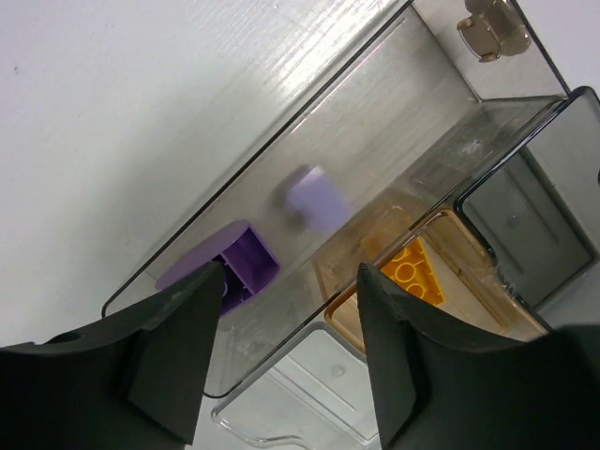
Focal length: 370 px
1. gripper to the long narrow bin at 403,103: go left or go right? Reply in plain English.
Right, I think.
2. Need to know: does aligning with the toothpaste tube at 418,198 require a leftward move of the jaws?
I don't see the toothpaste tube anywhere in the frame.
